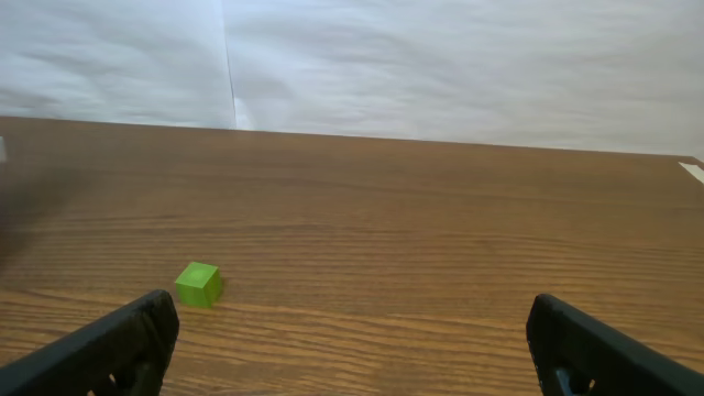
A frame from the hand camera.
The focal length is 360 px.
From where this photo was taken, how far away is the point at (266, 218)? Depth: 42.2 centimeters.
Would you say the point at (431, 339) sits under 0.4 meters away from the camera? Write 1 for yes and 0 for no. 1
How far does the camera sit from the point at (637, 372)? Maybe 6.2 centimeters.
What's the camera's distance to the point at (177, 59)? 58.0 centimeters, roughly.
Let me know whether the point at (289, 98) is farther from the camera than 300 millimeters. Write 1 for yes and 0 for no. 1
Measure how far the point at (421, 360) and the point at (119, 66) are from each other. Straight line: 64.4 centimeters.
